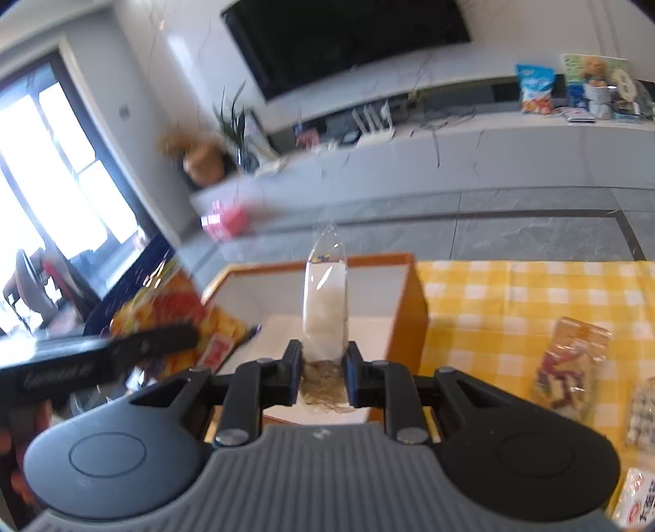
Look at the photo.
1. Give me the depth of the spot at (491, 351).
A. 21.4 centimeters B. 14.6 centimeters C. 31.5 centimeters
C.
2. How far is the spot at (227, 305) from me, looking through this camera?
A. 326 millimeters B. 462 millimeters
B.
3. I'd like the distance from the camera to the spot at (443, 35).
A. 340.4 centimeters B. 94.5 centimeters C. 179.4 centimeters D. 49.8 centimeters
B.
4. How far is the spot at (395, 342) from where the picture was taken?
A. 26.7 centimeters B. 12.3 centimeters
A.
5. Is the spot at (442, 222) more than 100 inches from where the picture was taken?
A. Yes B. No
B.
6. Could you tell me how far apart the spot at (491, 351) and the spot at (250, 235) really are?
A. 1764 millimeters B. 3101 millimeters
A.
